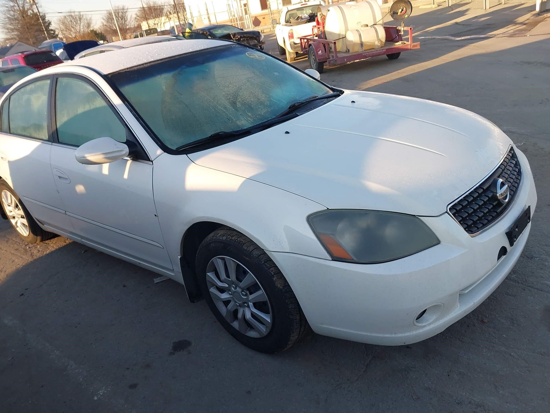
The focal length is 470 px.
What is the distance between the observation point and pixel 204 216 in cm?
261

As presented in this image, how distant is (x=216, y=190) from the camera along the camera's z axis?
8.47 ft

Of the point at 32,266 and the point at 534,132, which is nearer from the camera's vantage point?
the point at 32,266

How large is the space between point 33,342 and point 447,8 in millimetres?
28269

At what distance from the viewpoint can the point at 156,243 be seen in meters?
3.05

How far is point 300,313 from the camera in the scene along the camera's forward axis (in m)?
2.45

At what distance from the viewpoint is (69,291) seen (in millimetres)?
3899

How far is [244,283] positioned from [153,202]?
79 cm

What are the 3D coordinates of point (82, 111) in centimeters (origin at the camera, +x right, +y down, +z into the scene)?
(-140, -69, 342)

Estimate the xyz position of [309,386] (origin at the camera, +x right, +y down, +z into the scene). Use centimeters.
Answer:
(18, 96, 251)

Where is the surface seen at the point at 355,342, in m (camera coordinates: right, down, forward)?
(0.46, 0.78, 2.72)

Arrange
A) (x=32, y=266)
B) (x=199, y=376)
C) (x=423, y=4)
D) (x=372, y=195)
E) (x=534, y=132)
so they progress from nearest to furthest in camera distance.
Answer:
(x=372, y=195) < (x=199, y=376) < (x=32, y=266) < (x=534, y=132) < (x=423, y=4)

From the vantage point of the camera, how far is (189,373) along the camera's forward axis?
2753 millimetres

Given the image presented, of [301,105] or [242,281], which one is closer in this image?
[242,281]

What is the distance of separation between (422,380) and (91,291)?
2.67 m

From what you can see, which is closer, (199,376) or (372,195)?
(372,195)

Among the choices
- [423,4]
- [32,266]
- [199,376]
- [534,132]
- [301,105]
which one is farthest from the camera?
[423,4]

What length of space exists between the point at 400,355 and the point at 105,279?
2537 mm

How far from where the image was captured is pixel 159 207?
9.40 feet

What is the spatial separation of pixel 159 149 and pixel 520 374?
232 cm

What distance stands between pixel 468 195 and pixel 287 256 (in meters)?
0.95

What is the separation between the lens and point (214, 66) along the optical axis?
3528 mm

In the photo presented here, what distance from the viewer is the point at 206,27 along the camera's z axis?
22968 mm
